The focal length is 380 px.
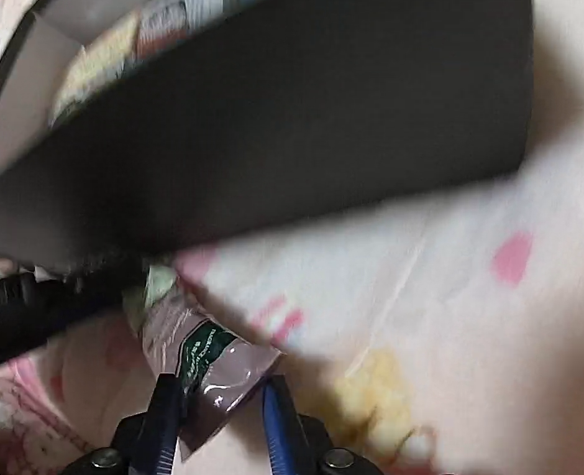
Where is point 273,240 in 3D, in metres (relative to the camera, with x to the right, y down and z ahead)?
(-0.008, 0.001, 0.164)

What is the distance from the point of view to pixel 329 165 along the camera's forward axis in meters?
0.121

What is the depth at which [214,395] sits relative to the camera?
0.118 metres

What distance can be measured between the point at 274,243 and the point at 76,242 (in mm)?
100

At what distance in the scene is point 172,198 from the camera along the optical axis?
0.135 m

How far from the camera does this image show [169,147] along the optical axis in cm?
10.6

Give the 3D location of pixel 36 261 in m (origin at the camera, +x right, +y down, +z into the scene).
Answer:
(-0.154, 0.012, 0.191)

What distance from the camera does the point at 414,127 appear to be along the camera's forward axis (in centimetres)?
10.2

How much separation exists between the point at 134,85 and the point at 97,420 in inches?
6.92

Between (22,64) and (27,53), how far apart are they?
0.013 meters

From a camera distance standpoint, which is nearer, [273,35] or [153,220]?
[273,35]

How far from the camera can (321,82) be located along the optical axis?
86 millimetres

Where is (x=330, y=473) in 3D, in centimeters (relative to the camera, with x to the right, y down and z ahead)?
(1.1, 5.3, 7.4)

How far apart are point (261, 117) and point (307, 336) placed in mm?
85

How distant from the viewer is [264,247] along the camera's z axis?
16.5 centimetres

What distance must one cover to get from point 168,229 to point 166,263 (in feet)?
0.101

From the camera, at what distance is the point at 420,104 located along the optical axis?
93 millimetres

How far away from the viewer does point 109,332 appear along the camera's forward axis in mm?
183

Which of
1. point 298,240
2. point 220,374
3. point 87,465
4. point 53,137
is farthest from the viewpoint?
point 298,240

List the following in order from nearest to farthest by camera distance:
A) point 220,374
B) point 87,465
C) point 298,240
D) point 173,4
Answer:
point 87,465, point 220,374, point 298,240, point 173,4

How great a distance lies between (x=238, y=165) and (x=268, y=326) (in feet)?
0.224

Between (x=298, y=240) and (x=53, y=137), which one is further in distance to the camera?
(x=298, y=240)
